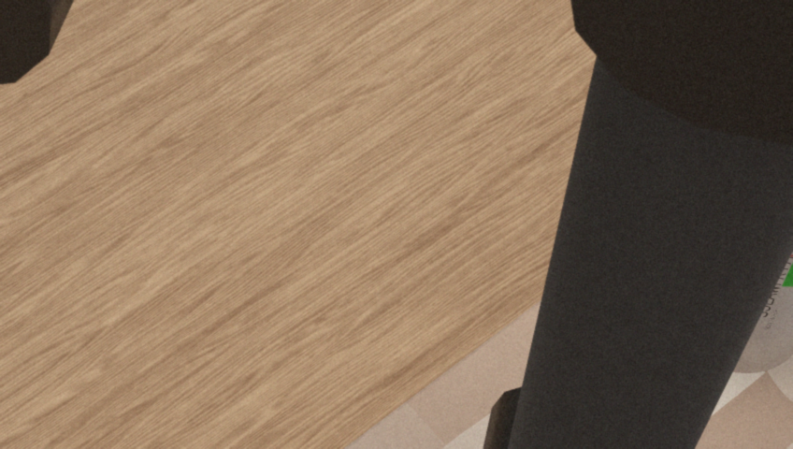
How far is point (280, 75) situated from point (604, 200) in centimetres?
136.3

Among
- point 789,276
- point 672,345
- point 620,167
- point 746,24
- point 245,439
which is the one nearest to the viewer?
point 746,24

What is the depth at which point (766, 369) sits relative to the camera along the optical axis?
0.819 meters

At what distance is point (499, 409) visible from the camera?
68.6 centimetres

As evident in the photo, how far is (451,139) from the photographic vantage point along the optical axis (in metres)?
1.699

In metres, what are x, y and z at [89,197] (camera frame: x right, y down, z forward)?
(-0.346, -0.030, 1.651)

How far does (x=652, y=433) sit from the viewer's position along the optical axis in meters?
0.503

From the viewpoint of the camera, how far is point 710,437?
0.799 metres

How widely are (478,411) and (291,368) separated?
75.2 cm

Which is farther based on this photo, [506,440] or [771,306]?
[771,306]

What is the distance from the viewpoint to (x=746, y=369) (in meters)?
0.816

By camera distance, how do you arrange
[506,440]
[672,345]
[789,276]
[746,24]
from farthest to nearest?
[789,276]
[506,440]
[672,345]
[746,24]

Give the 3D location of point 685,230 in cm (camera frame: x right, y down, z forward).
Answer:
(7.8, 0.2, 39.3)

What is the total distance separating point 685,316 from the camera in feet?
1.420

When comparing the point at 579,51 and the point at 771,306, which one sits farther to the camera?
the point at 579,51

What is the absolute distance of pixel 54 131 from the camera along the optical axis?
1699 mm

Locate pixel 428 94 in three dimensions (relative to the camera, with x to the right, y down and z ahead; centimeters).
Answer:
(3.8, -15.3, 173.3)

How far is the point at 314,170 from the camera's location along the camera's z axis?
1.674m

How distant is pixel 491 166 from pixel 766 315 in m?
0.926

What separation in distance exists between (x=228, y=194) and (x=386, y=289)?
0.217 m

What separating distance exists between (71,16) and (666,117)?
59.87 inches

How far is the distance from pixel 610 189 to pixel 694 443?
177mm
